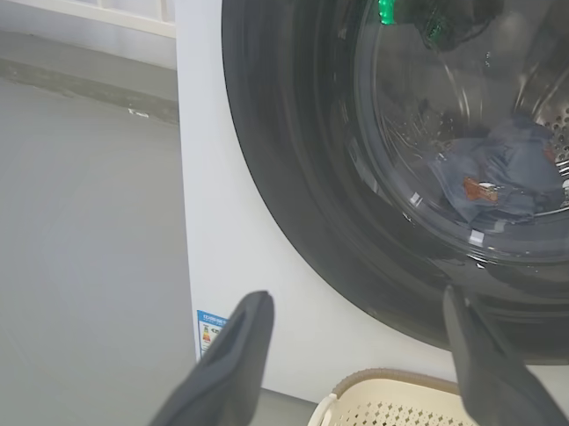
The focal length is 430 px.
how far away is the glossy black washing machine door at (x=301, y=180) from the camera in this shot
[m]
0.376 m
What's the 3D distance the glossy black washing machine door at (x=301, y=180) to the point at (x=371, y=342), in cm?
21.7 cm
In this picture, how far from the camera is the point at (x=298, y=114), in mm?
358 mm
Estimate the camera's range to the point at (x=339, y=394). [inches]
17.3 in
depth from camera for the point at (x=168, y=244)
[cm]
86.0 cm
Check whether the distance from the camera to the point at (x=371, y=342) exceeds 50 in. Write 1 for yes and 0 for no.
0
